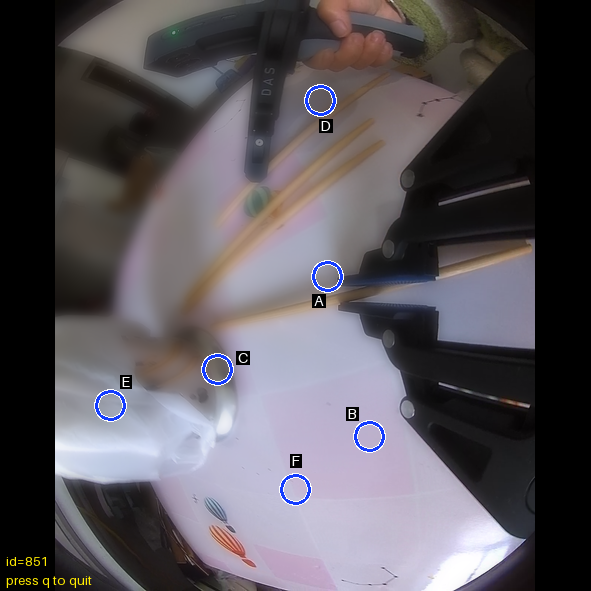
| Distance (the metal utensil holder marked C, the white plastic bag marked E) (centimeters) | 10 |
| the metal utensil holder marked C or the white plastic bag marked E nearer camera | white plastic bag |
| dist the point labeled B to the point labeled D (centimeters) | 29 |
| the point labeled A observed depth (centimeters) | 14 |
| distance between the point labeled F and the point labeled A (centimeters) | 17 |
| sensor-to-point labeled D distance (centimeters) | 17 |
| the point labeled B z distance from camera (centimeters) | 11 |
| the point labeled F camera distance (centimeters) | 13 |
